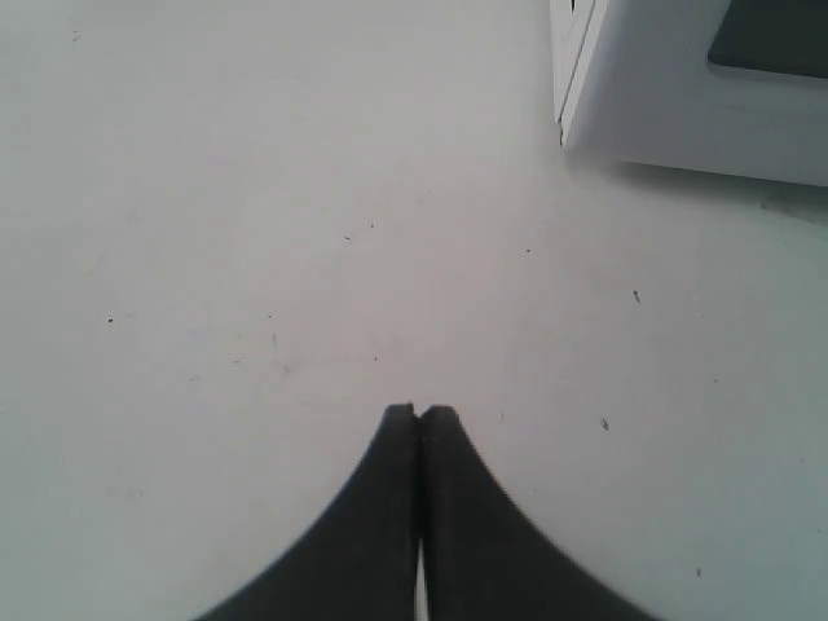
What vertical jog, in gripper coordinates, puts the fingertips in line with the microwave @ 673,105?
Up by 43 millimetres

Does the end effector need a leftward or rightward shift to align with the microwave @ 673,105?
Right

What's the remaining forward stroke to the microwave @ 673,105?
214 millimetres

